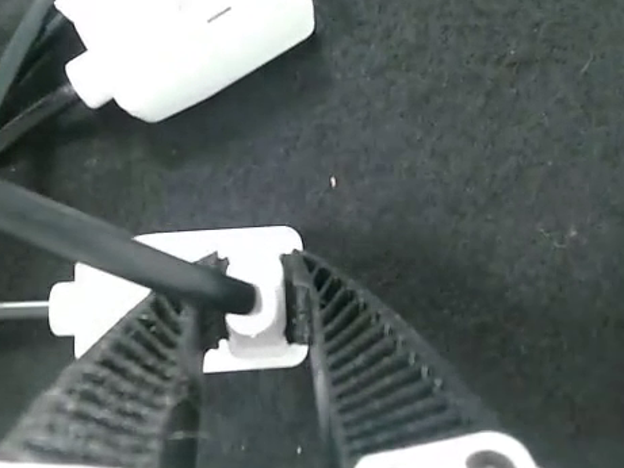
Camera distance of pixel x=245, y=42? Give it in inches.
roughly 5.2 in
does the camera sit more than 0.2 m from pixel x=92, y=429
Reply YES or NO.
NO
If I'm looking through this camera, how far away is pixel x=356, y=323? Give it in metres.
roughly 0.109 m
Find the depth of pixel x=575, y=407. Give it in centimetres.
roughly 14.4 cm
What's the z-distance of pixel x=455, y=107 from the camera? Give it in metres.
roughly 0.146 m
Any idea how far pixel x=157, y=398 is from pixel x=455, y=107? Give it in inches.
roughly 3.8 in
